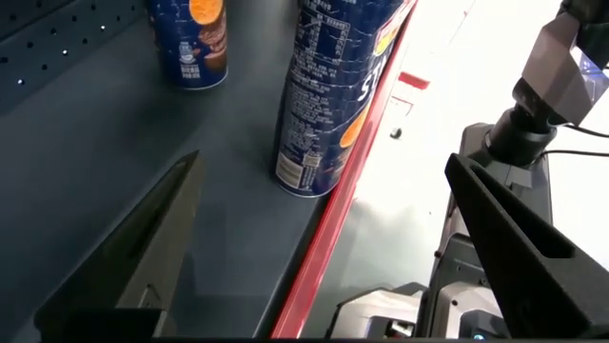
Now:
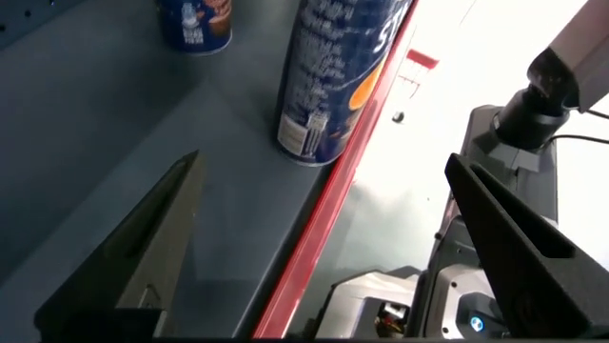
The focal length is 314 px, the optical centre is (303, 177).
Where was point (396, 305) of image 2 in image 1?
[403, 323]
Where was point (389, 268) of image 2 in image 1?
[395, 285]
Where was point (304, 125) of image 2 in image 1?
[300, 163]
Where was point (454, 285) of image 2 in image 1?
[455, 303]
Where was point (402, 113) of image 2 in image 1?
[399, 130]
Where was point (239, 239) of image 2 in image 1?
[243, 273]
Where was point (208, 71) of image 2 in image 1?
[210, 113]
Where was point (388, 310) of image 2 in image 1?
[396, 328]
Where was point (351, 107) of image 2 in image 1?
[342, 145]
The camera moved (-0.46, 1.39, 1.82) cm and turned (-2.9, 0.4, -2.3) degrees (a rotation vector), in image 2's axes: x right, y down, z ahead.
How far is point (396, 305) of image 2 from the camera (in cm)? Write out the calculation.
In image 1: (403, 323)
Lens distortion: small
With the camera's turn undone = (403, 323) rotated by (2.9, -0.4, 2.3) degrees = (393, 308)
Disparity in x = 393 - 396 = -3 px, too small to triangulate
Depth ≈ 94.9 cm
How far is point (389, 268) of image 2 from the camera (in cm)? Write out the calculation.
In image 1: (395, 285)
Lens distortion: small
With the camera's turn undone = (395, 285) rotated by (2.9, -0.4, 2.3) degrees = (387, 271)
Disparity in y = 271 - 268 = 3 px, too small to triangulate
Depth ≈ 116.5 cm
